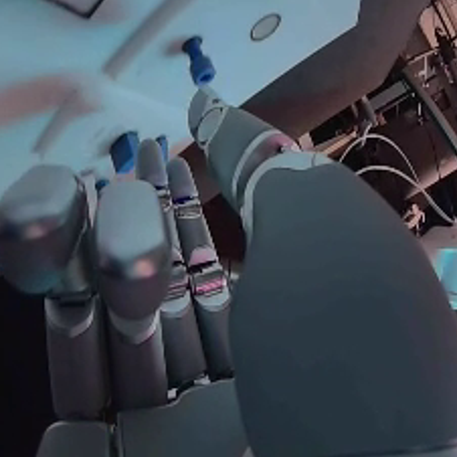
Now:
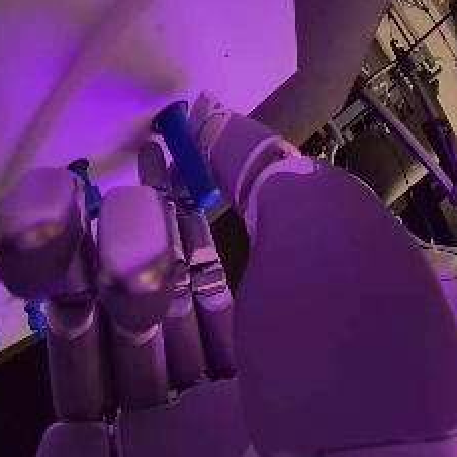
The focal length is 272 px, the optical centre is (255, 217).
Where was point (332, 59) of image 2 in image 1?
[384, 25]
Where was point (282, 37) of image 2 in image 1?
out of view
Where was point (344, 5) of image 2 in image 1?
out of view
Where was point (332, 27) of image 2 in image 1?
out of view
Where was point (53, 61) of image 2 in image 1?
out of view
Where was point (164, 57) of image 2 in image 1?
out of view
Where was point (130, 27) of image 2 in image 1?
out of view
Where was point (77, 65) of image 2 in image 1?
out of view
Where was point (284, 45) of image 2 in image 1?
out of view
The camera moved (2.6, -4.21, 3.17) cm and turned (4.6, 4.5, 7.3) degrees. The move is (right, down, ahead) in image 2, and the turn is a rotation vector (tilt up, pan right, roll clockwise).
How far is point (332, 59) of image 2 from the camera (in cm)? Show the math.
In image 1: (384, 25)
Lens distortion: too large to triangulate
Estimated depth ≈ 26.7 cm
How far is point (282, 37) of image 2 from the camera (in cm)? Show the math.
In image 1: out of view, so can't triangulate
Estimated depth ≈ 15.8 cm
